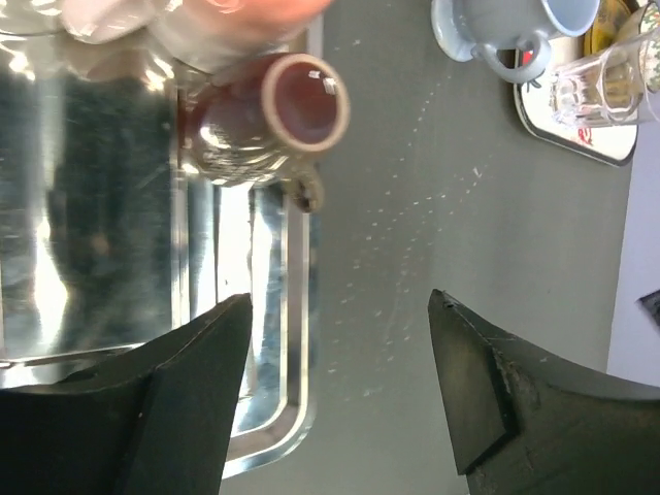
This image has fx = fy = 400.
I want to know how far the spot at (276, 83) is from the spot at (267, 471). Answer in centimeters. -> 24.9 cm or so.
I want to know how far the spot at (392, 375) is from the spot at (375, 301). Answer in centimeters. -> 6.7 cm or so.
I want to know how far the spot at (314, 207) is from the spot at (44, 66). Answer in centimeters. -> 15.1 cm or so.
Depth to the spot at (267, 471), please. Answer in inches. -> About 10.9 in.
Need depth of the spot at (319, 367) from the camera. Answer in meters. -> Somewhere near 0.291 m.
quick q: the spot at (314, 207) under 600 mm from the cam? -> yes
